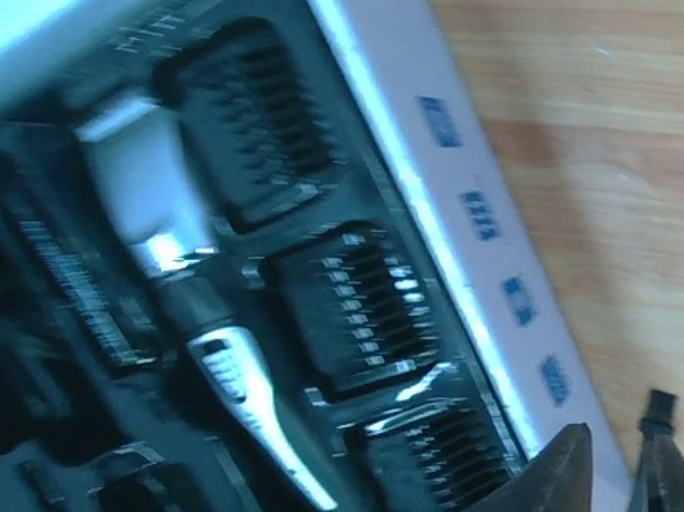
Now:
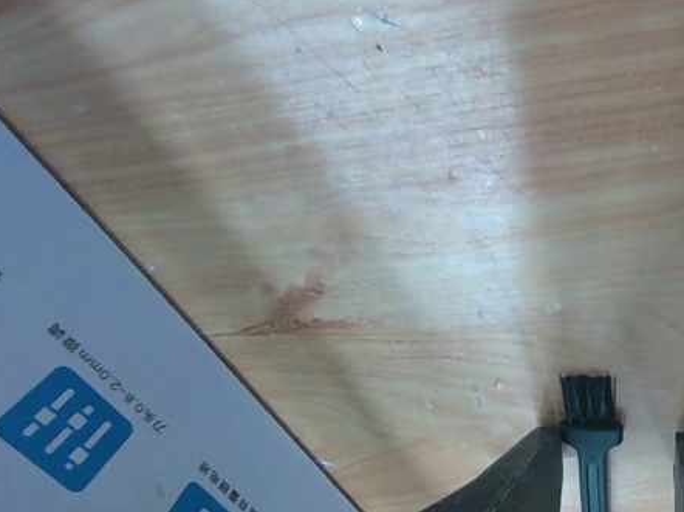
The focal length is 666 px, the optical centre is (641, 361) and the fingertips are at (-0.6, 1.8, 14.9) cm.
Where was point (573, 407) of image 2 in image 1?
[654, 410]
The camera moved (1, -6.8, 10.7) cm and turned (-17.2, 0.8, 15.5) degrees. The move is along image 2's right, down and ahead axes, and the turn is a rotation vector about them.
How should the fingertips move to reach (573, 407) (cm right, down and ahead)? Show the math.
In image 1: (654, 410)
Lens distortion: small
With the camera's turn undone = (654, 410) rotated by (17.2, -0.8, -15.5) degrees = (630, 206)
Parallax in y = 206 - 407 = -201 px
Pixels from centre = 206 - 361 = -155 px
Depth = (focal length * move down - pixels from centre * move ahead) / parallax = (666 * (-6.8) - (-155) * 10.7) / (-201) = (-4528.8 - (-1658.5)) / (-201) = -2870.3 / (-201) = 14.3 cm
Right of the camera = (x - centre x) * depth / focal length = (573 - 641) * 14.3 / 666 = -1.5 cm
Down from the camera = (y - centre y) * depth / focal length = (407 - 361) * 14.3 / 666 = 1.0 cm
From the fingertips = (right, down, depth) - fingertips = (-1.5, 1.0, 14.3) - (-0.6, 1.8, 14.9) = (-0.9, -0.8, -0.6) cm
If I closed now, would that point be between the fingertips? maybe
